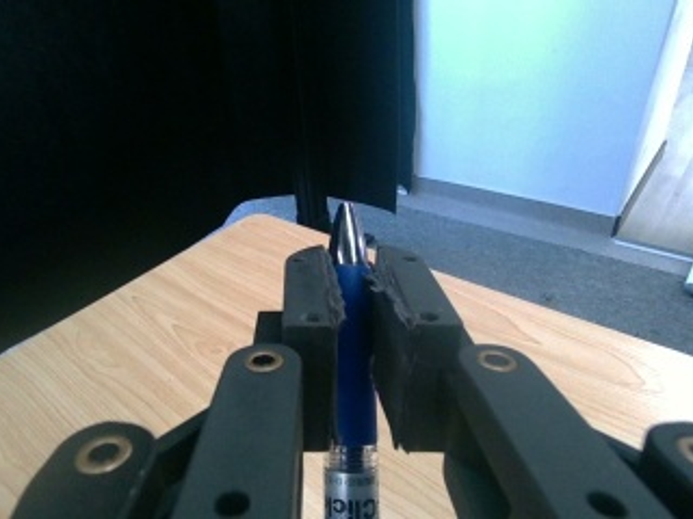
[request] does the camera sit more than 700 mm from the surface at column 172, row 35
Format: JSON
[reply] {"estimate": true}
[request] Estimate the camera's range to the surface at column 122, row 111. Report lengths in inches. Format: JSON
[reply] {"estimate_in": 39.8}
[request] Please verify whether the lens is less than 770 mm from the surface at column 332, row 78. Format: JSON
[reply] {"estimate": false}
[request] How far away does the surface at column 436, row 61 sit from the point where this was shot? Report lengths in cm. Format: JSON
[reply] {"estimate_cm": 164.4}
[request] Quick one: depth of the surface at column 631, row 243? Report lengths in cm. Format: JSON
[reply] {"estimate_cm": 155.3}
